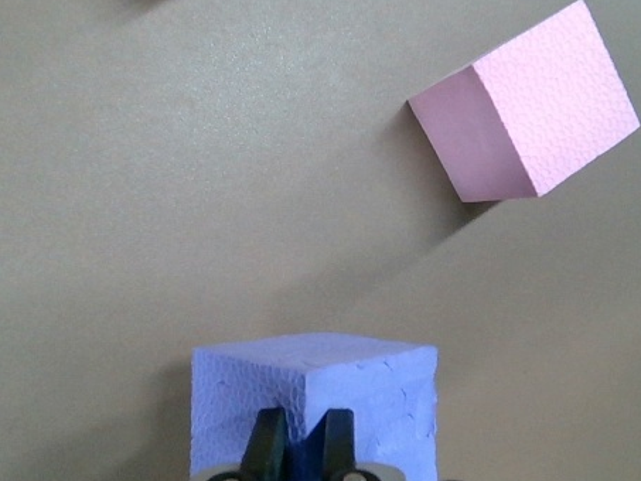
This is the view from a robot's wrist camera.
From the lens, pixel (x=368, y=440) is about 16.8cm away.
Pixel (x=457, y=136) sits 24.1cm from the camera.
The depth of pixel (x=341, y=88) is 25.4cm.
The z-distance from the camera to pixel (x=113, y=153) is 23.0cm.
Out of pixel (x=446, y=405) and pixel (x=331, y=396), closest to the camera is pixel (x=331, y=396).
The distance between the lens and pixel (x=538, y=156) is 21.1cm.
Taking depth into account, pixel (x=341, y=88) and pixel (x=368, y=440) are 15.8cm apart.
